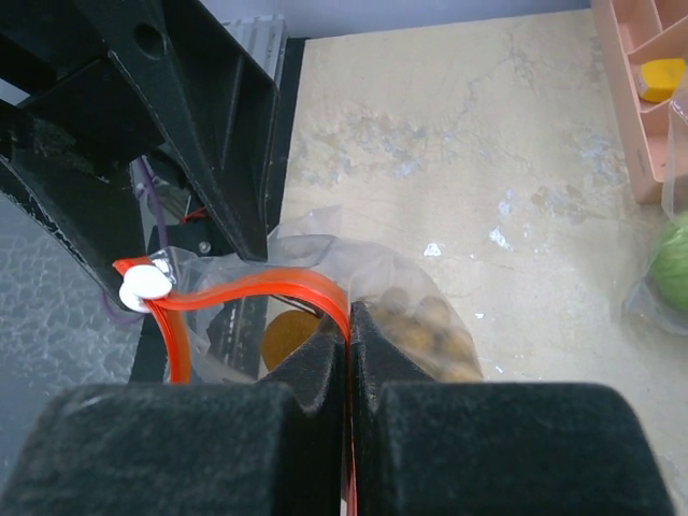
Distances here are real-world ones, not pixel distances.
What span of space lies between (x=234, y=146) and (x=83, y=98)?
66 millimetres

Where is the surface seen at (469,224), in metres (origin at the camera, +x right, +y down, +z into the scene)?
(0.128, -0.043, 0.459)

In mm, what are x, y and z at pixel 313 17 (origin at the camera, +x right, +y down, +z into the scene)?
(-56, -362, 616)

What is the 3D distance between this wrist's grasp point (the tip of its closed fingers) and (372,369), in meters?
0.065

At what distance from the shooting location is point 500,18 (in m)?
0.561

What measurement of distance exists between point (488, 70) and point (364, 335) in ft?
1.731

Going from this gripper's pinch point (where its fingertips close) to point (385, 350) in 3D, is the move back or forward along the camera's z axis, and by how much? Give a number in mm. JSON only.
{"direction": "back", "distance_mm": 53}

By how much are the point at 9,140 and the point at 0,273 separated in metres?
0.519

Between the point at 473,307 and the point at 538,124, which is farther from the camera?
the point at 538,124

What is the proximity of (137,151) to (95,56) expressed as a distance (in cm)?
5.3

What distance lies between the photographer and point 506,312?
1.366 feet

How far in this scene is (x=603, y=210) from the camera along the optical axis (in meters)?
0.436

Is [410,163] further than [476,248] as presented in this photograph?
Yes

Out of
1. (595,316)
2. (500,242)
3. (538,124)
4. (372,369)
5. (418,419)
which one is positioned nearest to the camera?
(418,419)

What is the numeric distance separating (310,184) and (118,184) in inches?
13.25

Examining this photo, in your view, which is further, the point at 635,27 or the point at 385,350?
the point at 635,27

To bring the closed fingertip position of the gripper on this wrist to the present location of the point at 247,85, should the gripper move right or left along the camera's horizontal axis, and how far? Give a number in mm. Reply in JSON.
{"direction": "left", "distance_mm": 41}

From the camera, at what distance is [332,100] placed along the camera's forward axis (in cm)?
56.0

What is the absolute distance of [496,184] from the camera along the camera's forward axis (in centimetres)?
47.0

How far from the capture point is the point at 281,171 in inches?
20.99

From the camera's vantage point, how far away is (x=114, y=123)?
0.596 ft

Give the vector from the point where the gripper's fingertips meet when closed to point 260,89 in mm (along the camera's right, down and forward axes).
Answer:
(-37, -89, 28)

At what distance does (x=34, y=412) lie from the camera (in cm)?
46.3

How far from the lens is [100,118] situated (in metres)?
0.177

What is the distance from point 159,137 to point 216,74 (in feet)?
0.185

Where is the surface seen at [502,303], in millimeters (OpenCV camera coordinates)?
(151, 40, 420)

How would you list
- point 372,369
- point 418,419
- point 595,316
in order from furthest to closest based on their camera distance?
1. point 595,316
2. point 372,369
3. point 418,419
